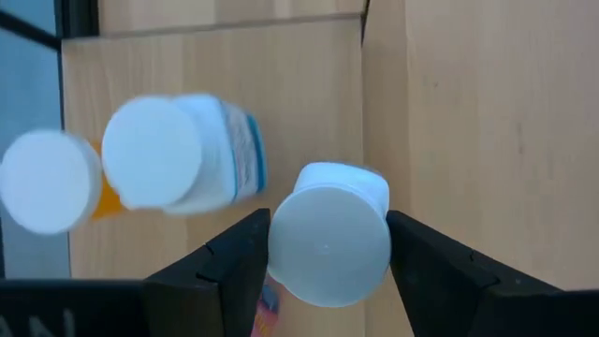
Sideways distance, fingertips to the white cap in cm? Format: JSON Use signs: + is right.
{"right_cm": -12.0}
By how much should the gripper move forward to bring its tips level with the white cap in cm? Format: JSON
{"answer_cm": 2.5}
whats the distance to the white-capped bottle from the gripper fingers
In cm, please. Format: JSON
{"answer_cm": 1.4}
